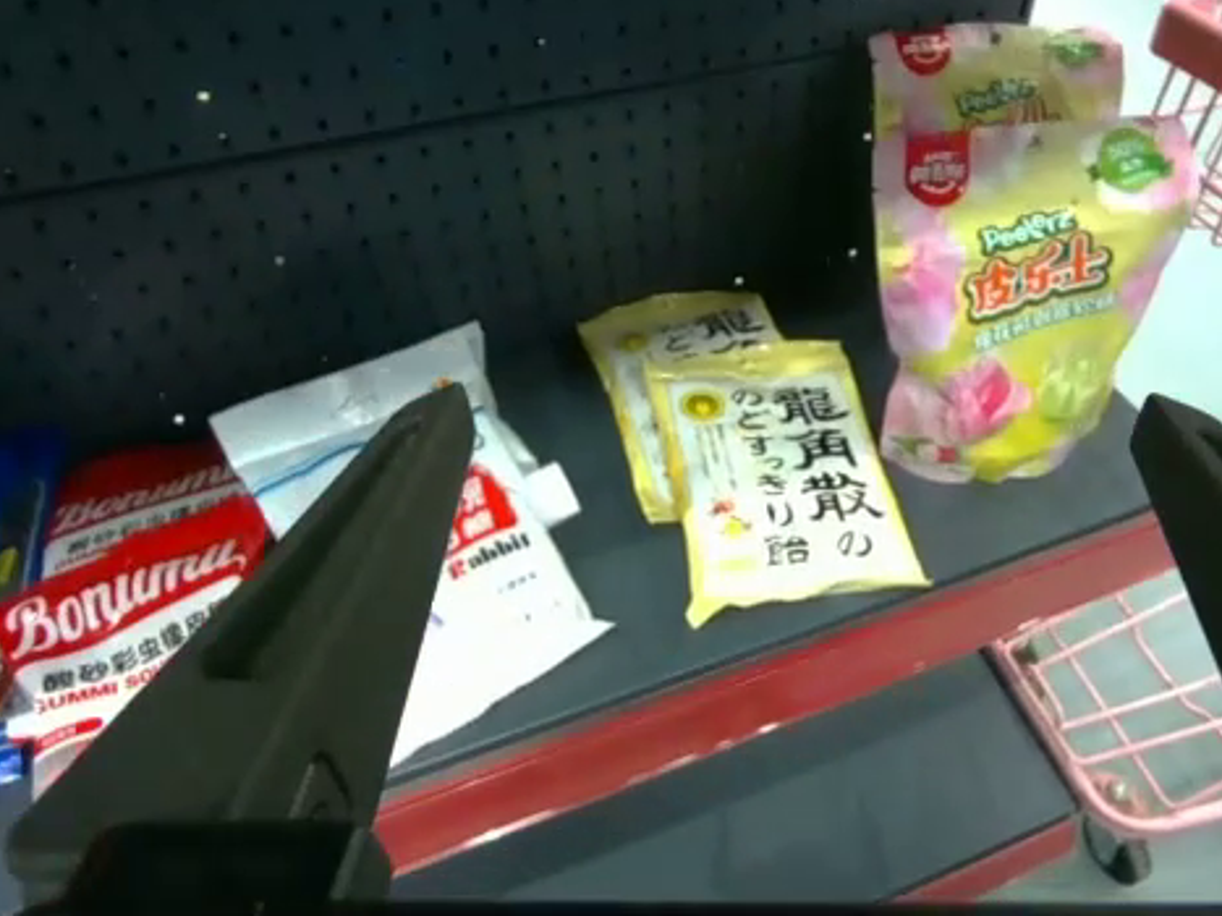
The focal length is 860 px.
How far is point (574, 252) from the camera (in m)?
0.573
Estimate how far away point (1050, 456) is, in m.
0.523
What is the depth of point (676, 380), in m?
0.538
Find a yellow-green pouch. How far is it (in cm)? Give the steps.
Position in the image: (794, 535)
Edges: (675, 494), (875, 457)
Size in pixels = sqrt((875 - 675)**2 + (494 - 457)**2) = 203 px
Actual size ~ 12.0 cm
Distance from the camera = focal length * actual size / size in pixels = 860 * 12.0 / 203 = 50.8 cm
